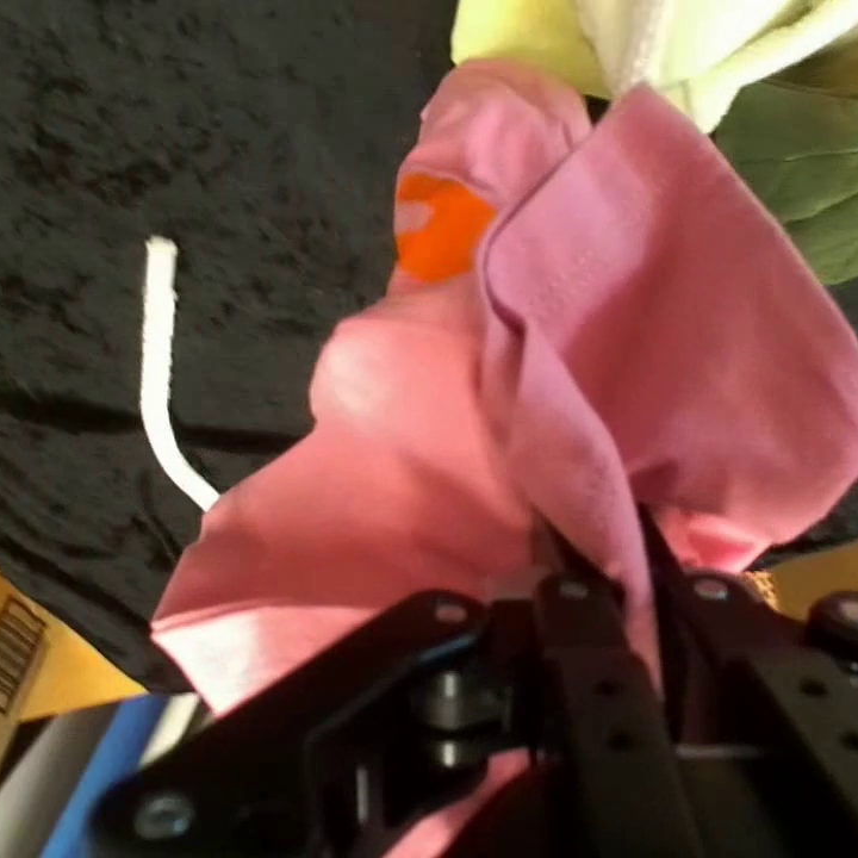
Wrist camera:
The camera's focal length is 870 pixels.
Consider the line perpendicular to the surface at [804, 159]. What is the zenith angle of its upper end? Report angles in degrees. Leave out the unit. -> 34
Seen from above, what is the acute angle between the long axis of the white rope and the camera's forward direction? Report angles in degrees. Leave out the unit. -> 2
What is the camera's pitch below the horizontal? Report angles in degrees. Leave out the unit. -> 50
